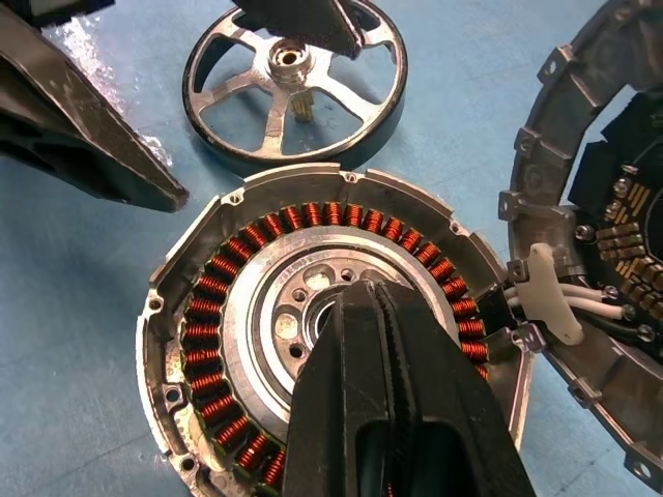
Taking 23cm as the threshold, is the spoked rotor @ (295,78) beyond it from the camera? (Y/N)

N

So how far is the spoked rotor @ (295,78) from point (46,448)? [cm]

around 14.5cm

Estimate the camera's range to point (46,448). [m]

around 0.109m

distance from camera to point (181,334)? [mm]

around 100mm

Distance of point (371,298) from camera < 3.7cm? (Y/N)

N

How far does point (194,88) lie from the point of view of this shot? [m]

around 0.158m

